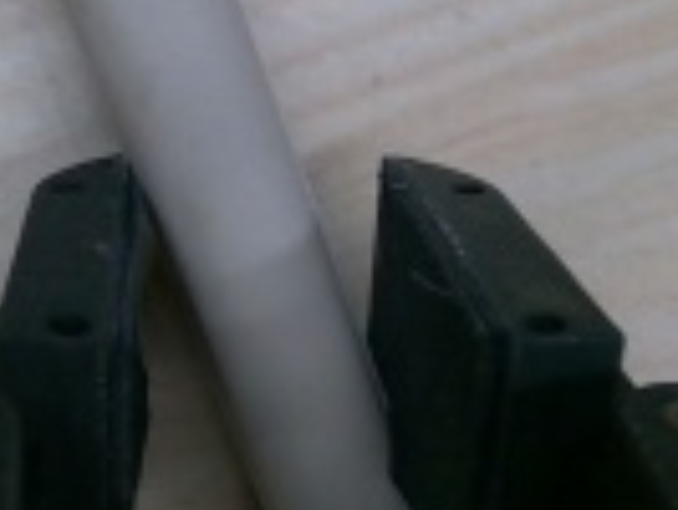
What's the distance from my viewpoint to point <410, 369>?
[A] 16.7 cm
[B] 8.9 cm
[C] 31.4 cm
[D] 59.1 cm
B
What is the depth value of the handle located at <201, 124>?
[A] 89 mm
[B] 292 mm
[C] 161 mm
A
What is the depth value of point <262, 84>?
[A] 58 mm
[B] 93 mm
B
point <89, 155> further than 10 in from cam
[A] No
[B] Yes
A
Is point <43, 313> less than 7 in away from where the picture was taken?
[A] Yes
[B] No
A
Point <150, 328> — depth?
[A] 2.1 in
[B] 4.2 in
B
